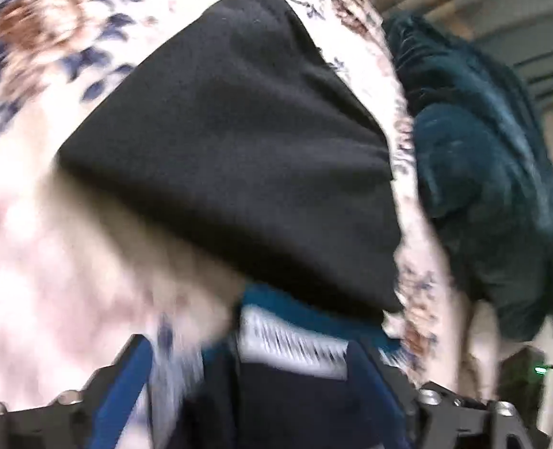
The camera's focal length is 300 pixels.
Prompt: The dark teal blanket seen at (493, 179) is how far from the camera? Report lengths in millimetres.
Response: 399 millimetres, roughly.

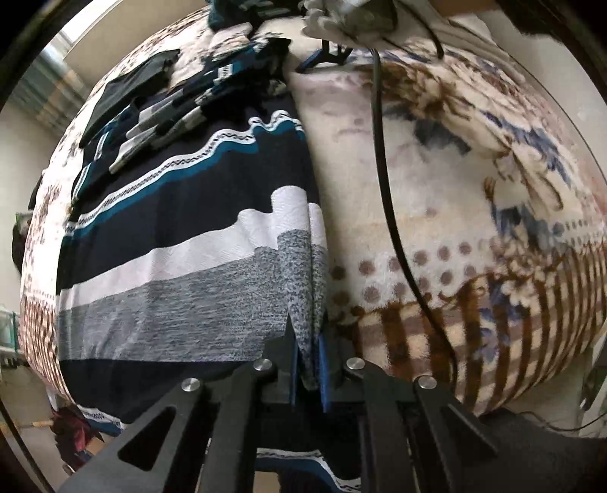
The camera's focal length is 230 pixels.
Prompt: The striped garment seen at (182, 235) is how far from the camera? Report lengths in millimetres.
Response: 157 millimetres, roughly.

